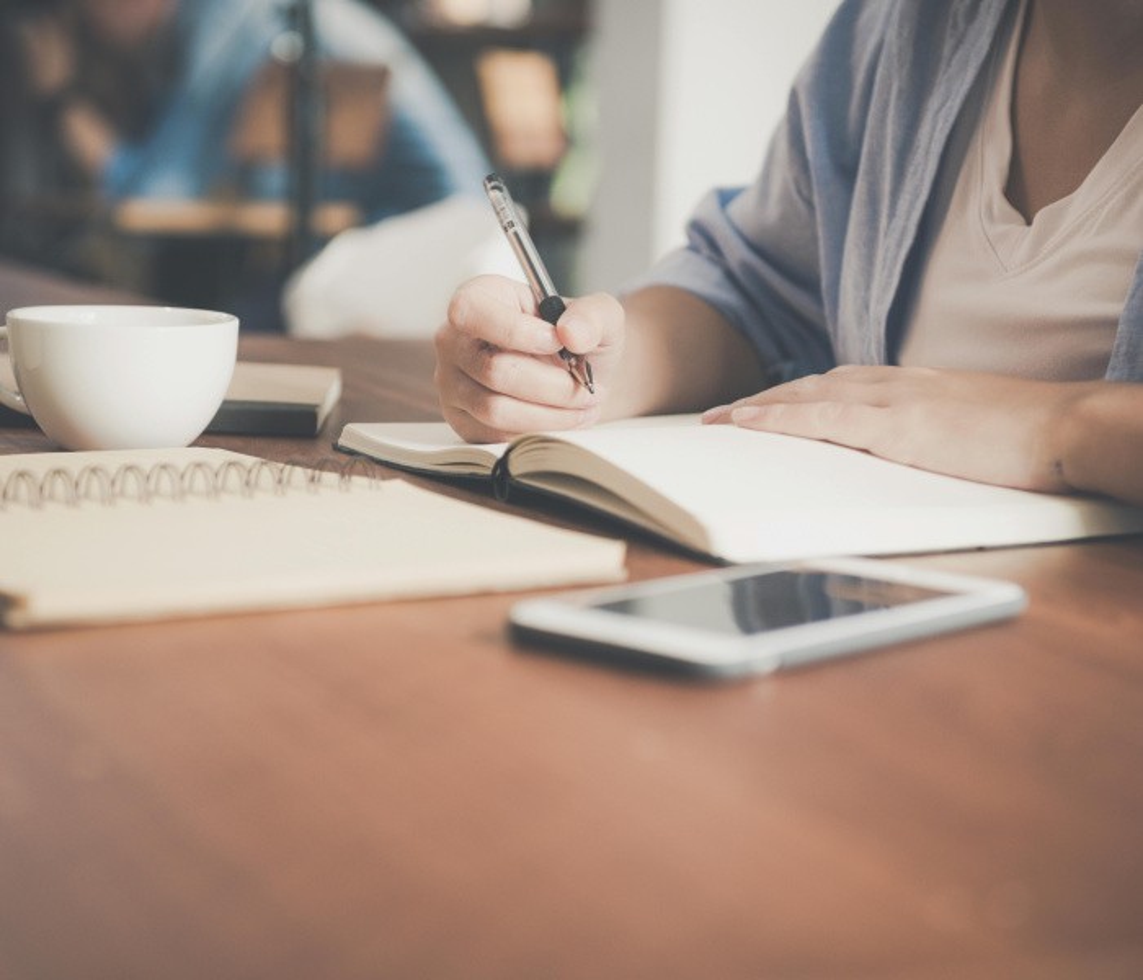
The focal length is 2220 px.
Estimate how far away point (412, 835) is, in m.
0.544
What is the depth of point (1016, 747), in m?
0.597
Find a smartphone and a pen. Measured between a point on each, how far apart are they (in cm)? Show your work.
Smartphone: pixel (764, 613), depth ~ 65.6 cm
Pen: pixel (534, 271), depth ~ 92.2 cm
Difference across the image ~ 14.6 cm
Depth difference = 92.2 - 65.6 = 26.6 cm
Straight-line distance = sqrt(difference across the image**2 + depth difference**2) = sqrt(14.6**2 + 26.6**2) = 30.3 cm
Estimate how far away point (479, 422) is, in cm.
90.8
